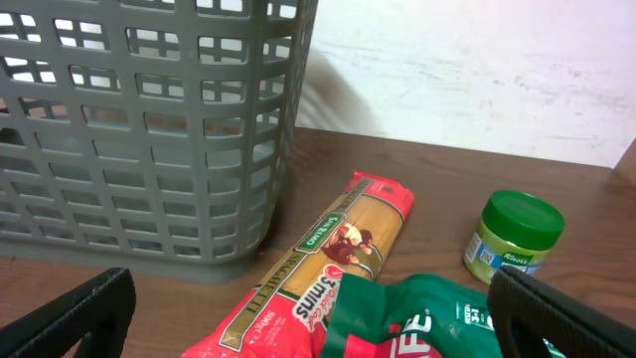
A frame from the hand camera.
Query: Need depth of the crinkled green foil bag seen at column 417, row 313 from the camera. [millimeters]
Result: The distance between the lens and the crinkled green foil bag seen at column 417, row 313 is 224 mm.
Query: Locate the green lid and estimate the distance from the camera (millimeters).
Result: column 514, row 234, 294 mm
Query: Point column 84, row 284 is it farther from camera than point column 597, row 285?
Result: no
